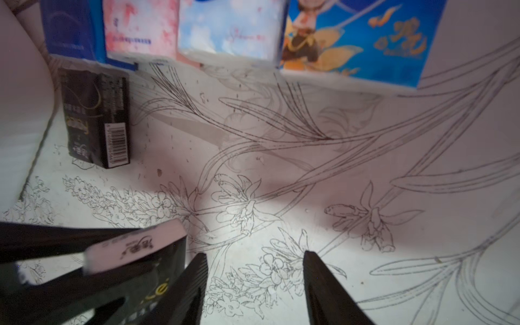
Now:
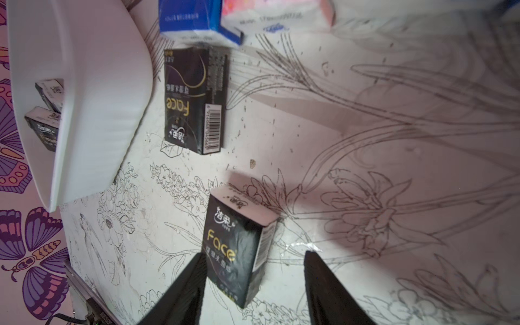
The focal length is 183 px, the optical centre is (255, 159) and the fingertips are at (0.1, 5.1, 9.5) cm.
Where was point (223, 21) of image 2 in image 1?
[109, 55]
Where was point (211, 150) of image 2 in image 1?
[118, 164]
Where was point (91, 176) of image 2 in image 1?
out of view
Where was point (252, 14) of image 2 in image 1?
[131, 55]
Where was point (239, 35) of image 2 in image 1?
[133, 63]
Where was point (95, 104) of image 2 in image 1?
out of view
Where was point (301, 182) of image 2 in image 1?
[197, 186]
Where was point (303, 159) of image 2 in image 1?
[196, 168]
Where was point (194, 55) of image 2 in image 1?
[88, 79]
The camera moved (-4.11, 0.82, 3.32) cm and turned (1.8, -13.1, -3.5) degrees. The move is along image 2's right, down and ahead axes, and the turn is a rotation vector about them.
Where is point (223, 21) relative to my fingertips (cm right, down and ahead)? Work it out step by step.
Same point in image 1: (109, 55)
Lens distortion: small
Without the rotation = (109, 55) rotated by (-1.8, 13.1, 3.5) degrees = (175, 69)
Parallax in x = 175 − 223 = -48 px
Pixels from centre = 175 − 255 = -80 px
Depth = (focal length × move right − pixels from centre × move ahead) / parallax = (183 × (-4.11) − (-80) × 3.32) / (-48) = (-752.13 − (-265.6)) / (-48) = -486.53 / (-48) = 10.1 cm
Right of the camera ≈ -1.8 cm
Down from the camera ≈ -7.1 cm
From the fingertips = (right, down, depth) − fingertips = (-1.8, -7.1, 10.1) − (0.1, 5.1, 9.5) = (-1.9, -12.2, 0.6) cm
Would the fingertips close on that exact spot? no
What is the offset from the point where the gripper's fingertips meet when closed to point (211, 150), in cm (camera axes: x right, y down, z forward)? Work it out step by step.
Same point in image 1: (118, 164)
Lens distortion: small
Without the rotation = (118, 164) rotated by (-1.8, 13.1, 3.5) degrees = (174, 163)
Parallax in x = 174 − 211 = -37 px
Pixels from centre = 174 − 255 = -81 px
Depth = (focal length × move right − pixels from centre × move ahead) / parallax = (183 × (-4.11) − (-81) × 3.32) / (-37) = (-752.13 − (-268.92)) / (-37) = -483.21 / (-37) = 13.1 cm
Right of the camera = (x − centre x) × depth / focal length = (211 − 255) × 13.1 / 183 = -3.1 cm
Down from the camera = (y − centre y) × depth / focal length = (150 − 159) × 13.1 / 183 = -0.6 cm
From the fingertips = (right, down, depth) − fingertips = (-3.1, -0.6, 13.1) − (0.1, 5.1, 9.5) = (-3.2, -5.7, 3.6) cm
Would the fingertips close on that exact spot? no
